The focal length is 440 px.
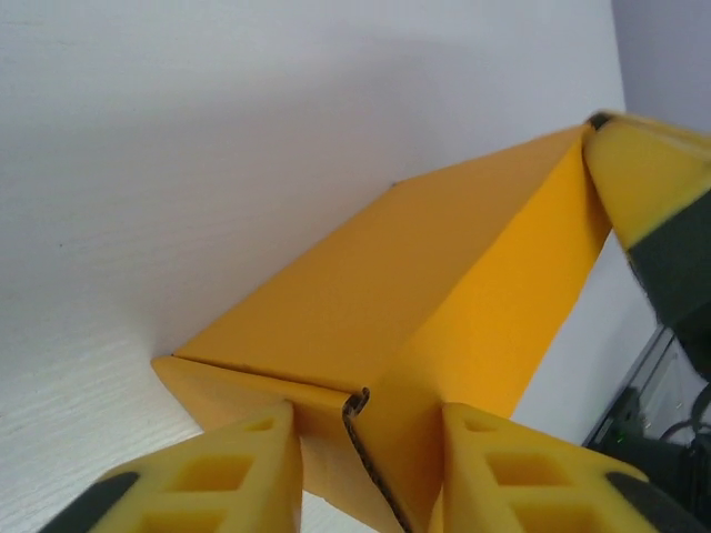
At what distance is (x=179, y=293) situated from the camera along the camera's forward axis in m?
0.151

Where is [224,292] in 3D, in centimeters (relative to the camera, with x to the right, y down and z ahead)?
(-4.7, 1.0, 16.2)

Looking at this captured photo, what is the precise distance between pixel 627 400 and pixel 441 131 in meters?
0.338

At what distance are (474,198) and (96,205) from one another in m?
0.119

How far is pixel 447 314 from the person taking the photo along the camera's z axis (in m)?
0.089

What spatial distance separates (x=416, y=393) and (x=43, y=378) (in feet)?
0.358

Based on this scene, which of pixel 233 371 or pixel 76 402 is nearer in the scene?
pixel 233 371

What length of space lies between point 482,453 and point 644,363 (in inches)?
20.86

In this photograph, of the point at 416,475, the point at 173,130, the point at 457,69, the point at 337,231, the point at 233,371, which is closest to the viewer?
the point at 416,475

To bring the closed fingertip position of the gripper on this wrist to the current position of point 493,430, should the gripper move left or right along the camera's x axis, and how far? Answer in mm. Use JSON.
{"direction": "right", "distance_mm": 23}

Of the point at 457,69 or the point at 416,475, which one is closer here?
the point at 416,475

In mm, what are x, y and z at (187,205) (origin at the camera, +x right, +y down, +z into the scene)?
(-59, -22, 154)

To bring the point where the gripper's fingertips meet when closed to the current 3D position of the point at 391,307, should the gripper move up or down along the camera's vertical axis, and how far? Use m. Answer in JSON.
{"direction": "up", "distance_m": 0.026}

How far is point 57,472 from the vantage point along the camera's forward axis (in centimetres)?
12.4

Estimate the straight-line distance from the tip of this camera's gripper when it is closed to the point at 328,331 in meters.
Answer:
0.022

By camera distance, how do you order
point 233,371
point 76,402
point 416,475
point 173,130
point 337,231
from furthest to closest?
point 337,231, point 173,130, point 76,402, point 233,371, point 416,475

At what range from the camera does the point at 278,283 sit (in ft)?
0.527

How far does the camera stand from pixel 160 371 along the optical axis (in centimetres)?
13.8

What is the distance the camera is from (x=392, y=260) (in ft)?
0.409

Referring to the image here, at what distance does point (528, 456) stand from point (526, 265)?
56 millimetres

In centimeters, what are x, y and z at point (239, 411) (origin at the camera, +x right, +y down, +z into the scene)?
(-2.8, 3.6, 10.8)

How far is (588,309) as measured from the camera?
0.390 m

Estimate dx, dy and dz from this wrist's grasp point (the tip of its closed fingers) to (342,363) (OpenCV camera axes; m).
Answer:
(-0.004, -0.016, -0.009)

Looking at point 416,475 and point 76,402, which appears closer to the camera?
point 416,475

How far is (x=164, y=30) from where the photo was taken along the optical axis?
151mm

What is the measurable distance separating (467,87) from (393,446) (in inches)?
10.38

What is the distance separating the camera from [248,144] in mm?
172
